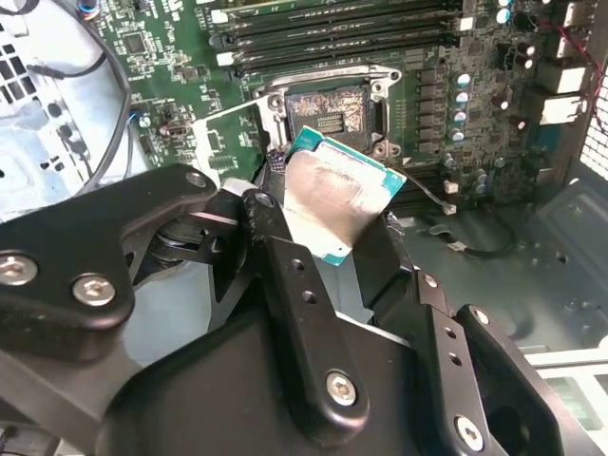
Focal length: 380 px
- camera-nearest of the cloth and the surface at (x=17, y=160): No cloth in this image
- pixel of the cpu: (x=334, y=193)
